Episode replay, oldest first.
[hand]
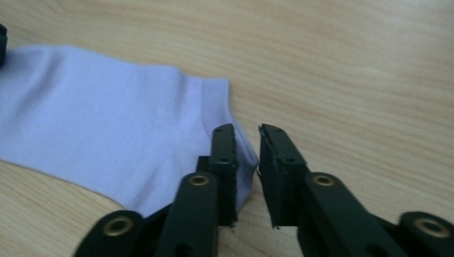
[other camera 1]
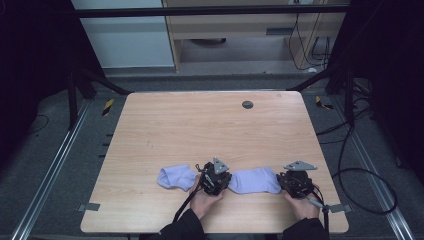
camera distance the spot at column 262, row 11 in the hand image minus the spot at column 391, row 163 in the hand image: 5.4 centimeters
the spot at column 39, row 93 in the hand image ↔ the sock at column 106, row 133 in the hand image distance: 6.2 centimeters
